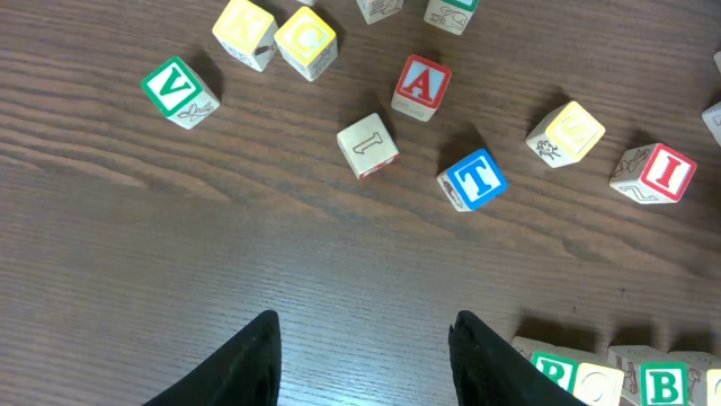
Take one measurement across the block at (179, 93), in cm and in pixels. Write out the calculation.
Physical size ~ 3.2 cm
Edges: (160, 109), (200, 77)
Size in pixels = sqrt((200 - 160)**2 + (109 - 77)**2) = 51 px
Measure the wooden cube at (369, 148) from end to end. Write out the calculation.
Physical size ~ 3.3 cm
Edges: (355, 123), (380, 168)
Size in pixels = sqrt((380 - 355)**2 + (168 - 123)**2) = 51 px
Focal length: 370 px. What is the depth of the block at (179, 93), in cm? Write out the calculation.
Depth = focal length * physical size / size in pixels = 370 * 3.2 / 51 = 23.2 cm
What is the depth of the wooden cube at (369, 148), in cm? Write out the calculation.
Depth = focal length * physical size / size in pixels = 370 * 3.3 / 51 = 23.9 cm
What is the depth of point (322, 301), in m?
0.257
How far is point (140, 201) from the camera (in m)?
0.257
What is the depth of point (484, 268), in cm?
26.0
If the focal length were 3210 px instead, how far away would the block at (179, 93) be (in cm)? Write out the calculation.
Depth = focal length * physical size / size in pixels = 3210 * 3.2 / 51 = 201.4 cm
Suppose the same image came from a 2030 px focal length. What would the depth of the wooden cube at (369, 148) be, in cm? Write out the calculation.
Depth = focal length * physical size / size in pixels = 2030 * 3.3 / 51 = 131.4 cm
